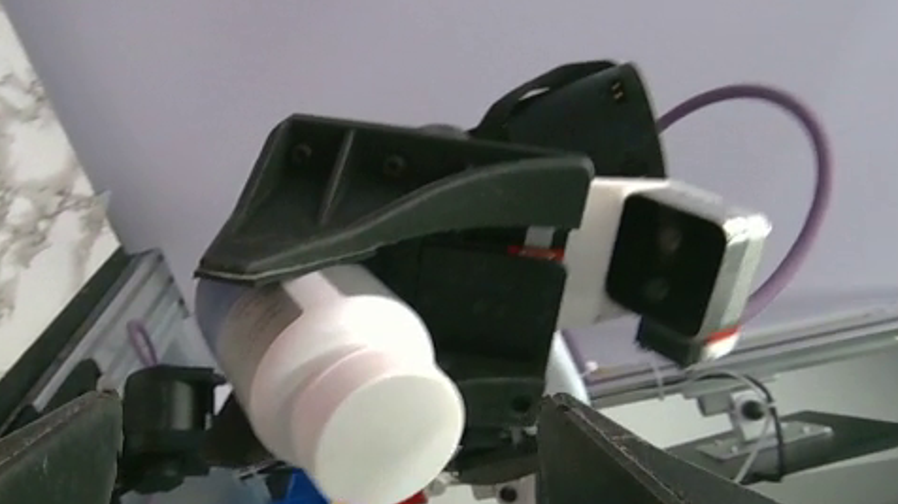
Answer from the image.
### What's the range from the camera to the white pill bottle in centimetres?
The distance between the camera and the white pill bottle comes out to 15.8 centimetres.

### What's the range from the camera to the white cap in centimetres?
Along the camera's viewing axis, the white cap is 16.3 centimetres out.

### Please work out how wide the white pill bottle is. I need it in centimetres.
From the image, the width of the white pill bottle is estimated at 4.9 centimetres.

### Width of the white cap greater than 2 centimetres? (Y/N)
Y

